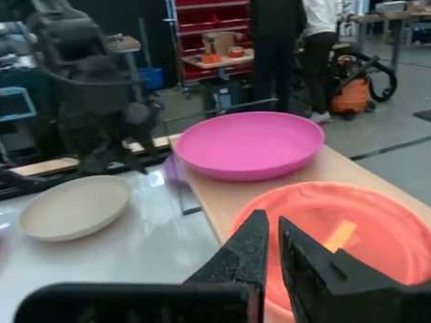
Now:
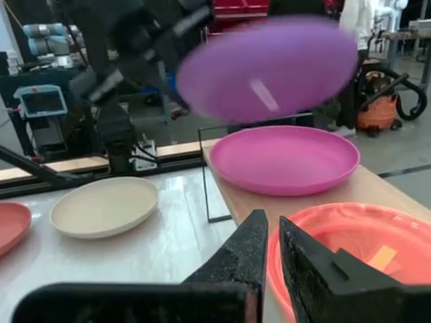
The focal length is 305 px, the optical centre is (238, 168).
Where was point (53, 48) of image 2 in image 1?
[13, 48]
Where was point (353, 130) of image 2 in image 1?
[326, 114]
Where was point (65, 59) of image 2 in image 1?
[28, 59]
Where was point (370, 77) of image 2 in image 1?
[342, 61]
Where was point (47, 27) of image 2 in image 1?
[5, 26]
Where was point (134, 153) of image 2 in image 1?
[104, 151]
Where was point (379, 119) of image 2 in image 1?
[353, 102]
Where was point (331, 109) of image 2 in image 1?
[306, 95]
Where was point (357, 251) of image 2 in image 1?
[320, 229]
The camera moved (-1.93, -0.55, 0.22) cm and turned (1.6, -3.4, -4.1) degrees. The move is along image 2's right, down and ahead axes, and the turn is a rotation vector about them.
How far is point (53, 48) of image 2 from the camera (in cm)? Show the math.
Match in image 1: (13, 48)
Lens distortion: small
Corrected for the turn = (13, 48) rotated by (-1.6, 3.4, 4.1) degrees = (50, 48)
Parallax in x = 50 - 53 = -3 px, too small to triangulate
Depth by eye ~ 229.5 cm
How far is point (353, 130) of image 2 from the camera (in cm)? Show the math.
Match in image 1: (326, 114)
Lens distortion: small
Corrected for the turn = (326, 114) rotated by (-1.6, 3.4, 4.1) degrees = (349, 129)
Parallax in x = 349 - 353 = -4 px, too small to triangulate
Depth by eye ~ 303.8 cm
